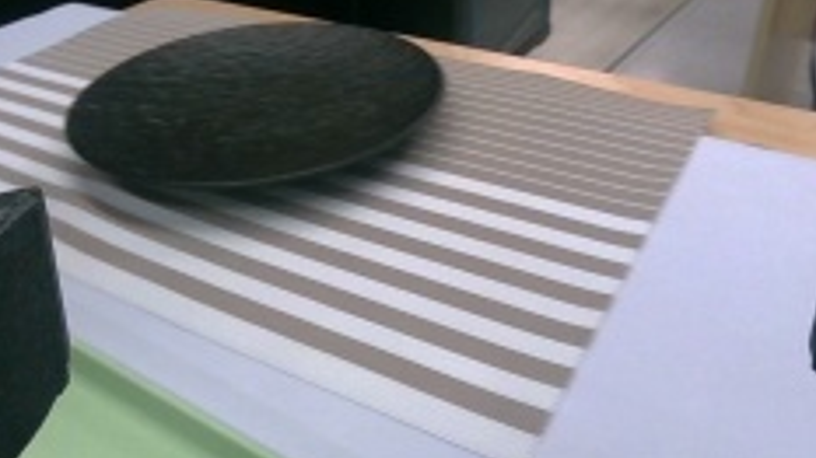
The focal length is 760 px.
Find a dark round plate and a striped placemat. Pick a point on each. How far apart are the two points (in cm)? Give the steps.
Dark round plate: at (264, 103), depth ~ 44.6 cm
Striped placemat: at (408, 277), depth ~ 31.7 cm
Gap across the image ~ 12.3 cm
Depth gap = 44.6 - 31.7 = 12.9 cm
Distance = sqrt(gap across the image**2 + depth gap**2) = sqrt(12.3**2 + 12.9**2) = 17.8 cm
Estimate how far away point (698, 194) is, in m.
0.358
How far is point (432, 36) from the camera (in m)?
1.649
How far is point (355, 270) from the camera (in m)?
0.323
